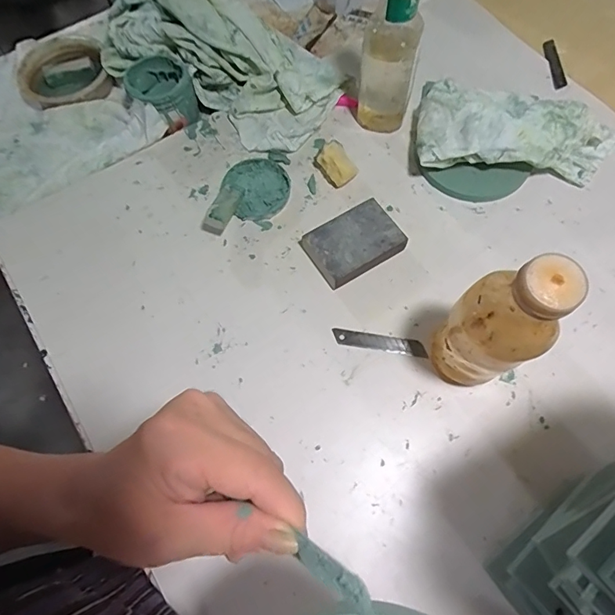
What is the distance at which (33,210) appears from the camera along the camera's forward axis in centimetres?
54.9

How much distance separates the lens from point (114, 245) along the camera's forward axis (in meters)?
0.537

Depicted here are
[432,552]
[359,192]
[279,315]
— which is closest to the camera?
[432,552]

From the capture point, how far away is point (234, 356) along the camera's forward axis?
1.583 feet

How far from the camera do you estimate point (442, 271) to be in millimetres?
512

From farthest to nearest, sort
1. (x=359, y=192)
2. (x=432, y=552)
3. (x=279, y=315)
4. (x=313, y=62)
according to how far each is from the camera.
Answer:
1. (x=313, y=62)
2. (x=359, y=192)
3. (x=279, y=315)
4. (x=432, y=552)

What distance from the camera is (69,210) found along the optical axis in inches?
21.71

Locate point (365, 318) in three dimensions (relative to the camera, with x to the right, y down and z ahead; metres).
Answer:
(0.064, 0.012, 0.490)

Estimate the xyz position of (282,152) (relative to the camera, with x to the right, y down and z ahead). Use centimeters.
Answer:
(-3.1, -19.7, 57.0)

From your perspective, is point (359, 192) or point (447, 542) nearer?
point (447, 542)

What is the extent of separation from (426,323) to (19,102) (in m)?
0.641

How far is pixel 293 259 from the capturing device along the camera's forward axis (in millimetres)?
523

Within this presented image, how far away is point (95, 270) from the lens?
529mm

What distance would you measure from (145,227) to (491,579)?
0.515 m

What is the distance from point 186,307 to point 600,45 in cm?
68.3

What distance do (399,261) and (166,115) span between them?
1.135 ft

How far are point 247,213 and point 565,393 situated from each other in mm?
396

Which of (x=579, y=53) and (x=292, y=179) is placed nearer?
(x=292, y=179)

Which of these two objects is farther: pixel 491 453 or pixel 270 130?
pixel 270 130

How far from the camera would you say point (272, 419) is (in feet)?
1.493

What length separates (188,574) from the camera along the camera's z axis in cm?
40.0

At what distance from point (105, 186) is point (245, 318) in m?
0.253

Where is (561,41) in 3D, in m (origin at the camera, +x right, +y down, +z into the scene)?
(0.365, -0.382, 0.644)
